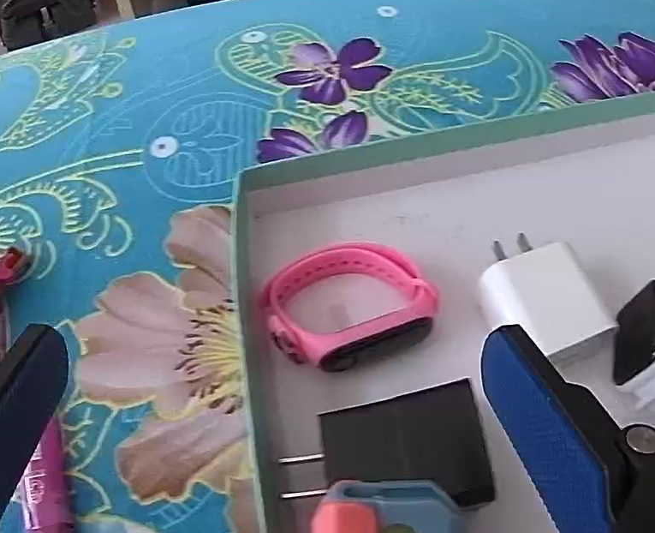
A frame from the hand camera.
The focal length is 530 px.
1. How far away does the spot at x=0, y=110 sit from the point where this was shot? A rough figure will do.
0.29 m from the camera.
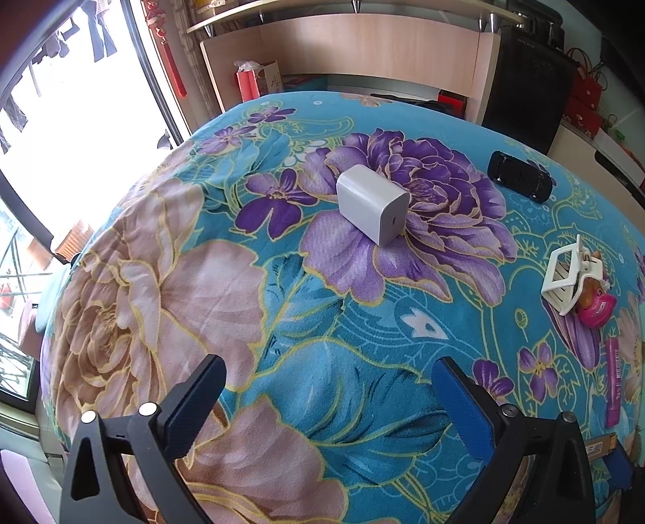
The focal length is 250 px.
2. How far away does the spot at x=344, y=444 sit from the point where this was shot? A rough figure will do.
0.11 m from the camera.
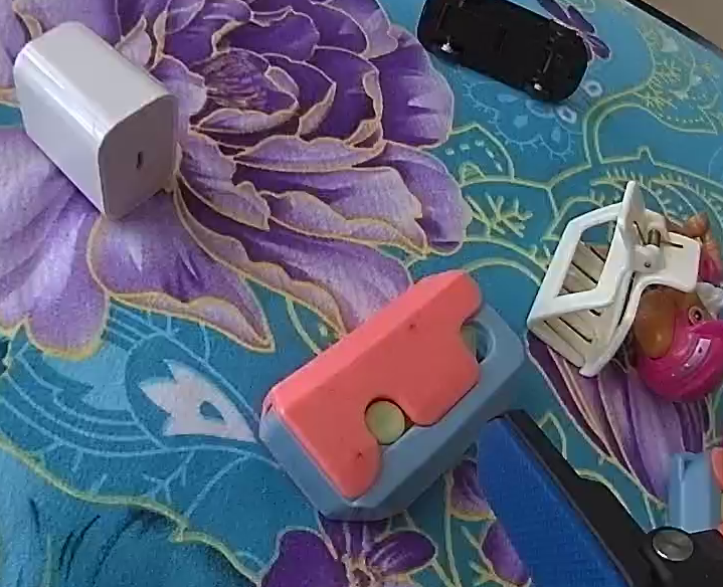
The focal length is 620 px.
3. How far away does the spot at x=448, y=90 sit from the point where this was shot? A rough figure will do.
0.24 m from the camera.
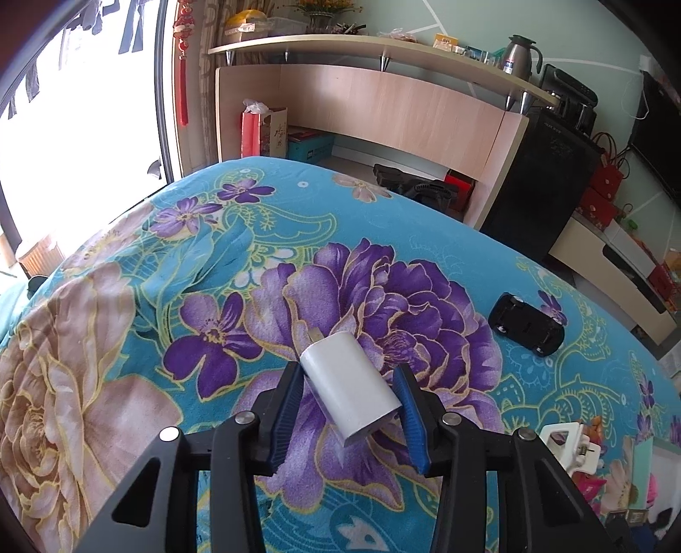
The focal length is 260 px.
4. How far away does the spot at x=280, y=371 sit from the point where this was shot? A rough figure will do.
0.15 m from the camera.
